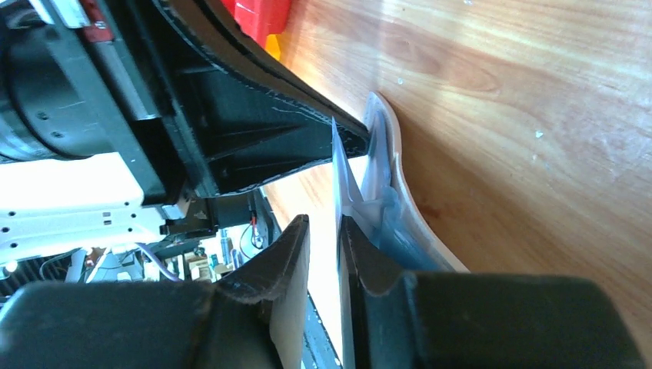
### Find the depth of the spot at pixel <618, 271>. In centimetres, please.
Roughly 8 centimetres.

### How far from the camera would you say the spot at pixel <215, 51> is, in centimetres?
Roughly 12 centimetres.

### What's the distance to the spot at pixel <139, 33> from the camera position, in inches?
Roughly 4 inches.

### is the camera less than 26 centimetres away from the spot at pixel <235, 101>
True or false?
True.

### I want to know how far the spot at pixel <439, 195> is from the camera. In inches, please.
Roughly 5 inches.

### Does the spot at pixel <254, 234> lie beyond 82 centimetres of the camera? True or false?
False.

